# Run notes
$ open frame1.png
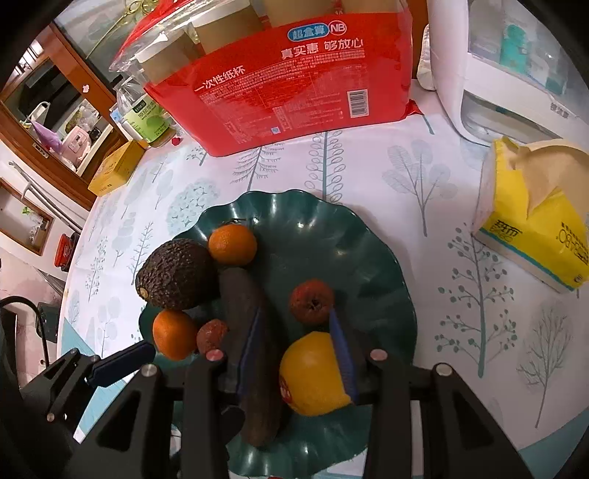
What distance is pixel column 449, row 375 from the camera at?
About 2.3 inches from the camera.
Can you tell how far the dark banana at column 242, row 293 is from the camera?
6.0 inches or so.
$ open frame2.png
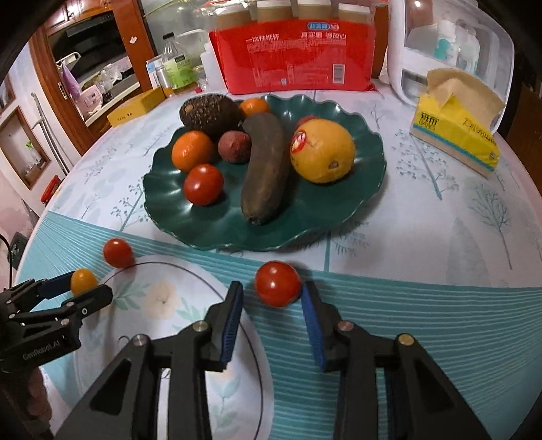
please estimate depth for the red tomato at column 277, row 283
4.4 inches, roughly.
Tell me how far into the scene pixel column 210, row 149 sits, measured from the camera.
It's about 7.4 inches away.
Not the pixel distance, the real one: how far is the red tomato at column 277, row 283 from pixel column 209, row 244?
Estimated: 2.0 inches.
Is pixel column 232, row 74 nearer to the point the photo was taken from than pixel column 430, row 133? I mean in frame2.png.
no
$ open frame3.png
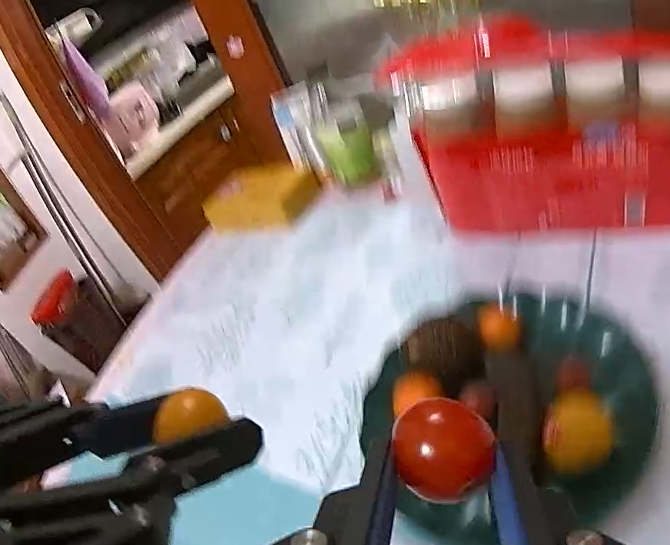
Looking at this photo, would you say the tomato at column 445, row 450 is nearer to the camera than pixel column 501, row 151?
yes
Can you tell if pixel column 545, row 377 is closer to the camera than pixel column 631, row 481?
no
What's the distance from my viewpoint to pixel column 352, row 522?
Maybe 3.2 inches.
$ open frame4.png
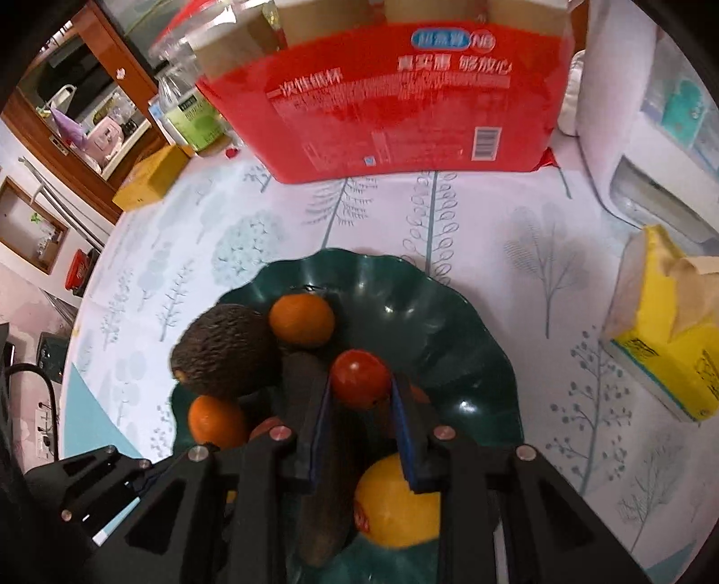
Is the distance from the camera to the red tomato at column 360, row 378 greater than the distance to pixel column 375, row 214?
no
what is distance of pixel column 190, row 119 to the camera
I'd estimate 10.7 inches.
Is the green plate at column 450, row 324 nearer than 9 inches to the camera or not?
yes
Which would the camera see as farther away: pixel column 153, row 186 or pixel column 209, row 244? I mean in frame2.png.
The farther one is pixel column 153, row 186.
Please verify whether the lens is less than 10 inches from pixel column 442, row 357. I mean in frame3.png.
no
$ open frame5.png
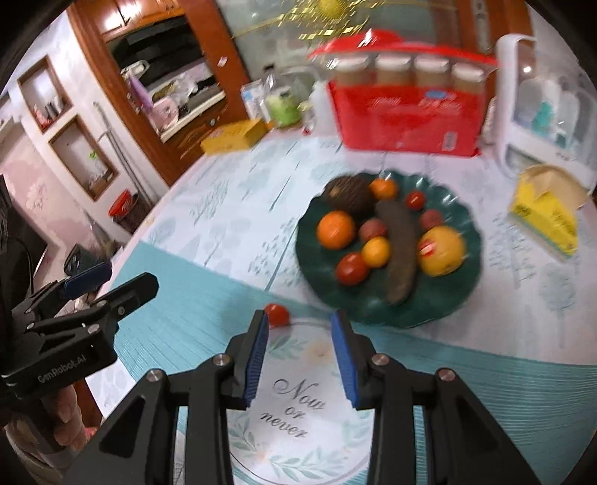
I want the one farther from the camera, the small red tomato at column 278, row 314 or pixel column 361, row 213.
I'd go with pixel column 361, row 213.
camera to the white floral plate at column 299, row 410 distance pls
Around 7.7 inches.
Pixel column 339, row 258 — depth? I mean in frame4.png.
Depth: 7.1 inches.
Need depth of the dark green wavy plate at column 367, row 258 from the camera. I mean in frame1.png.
I'd estimate 6.0 inches.
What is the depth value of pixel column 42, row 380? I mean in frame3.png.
It's about 59.0 inches away.
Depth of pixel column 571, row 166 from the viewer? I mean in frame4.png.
Roughly 7.5 inches.
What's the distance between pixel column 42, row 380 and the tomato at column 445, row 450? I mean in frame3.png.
72.4 inches
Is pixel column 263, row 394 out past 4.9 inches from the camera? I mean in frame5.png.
yes
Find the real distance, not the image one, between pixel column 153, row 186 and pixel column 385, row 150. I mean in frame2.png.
It's about 9.8 inches.
